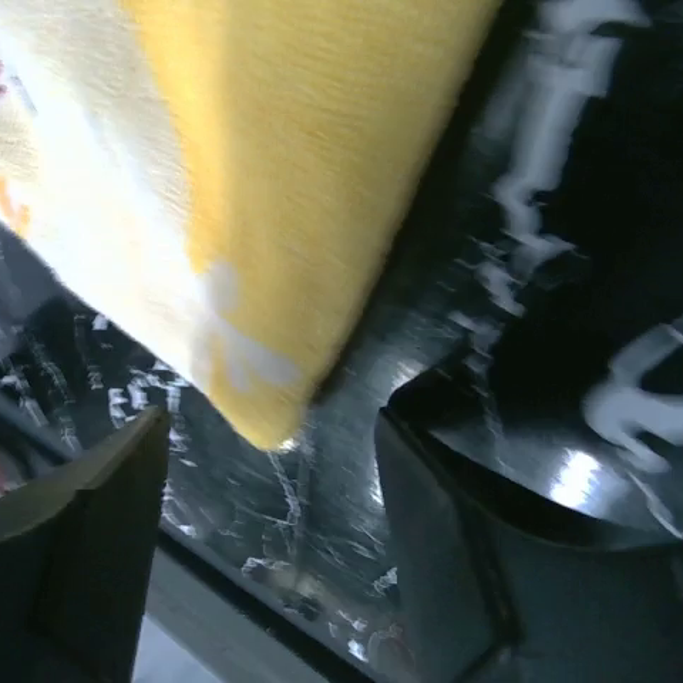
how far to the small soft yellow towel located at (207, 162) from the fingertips Distance is 6.7 cm.
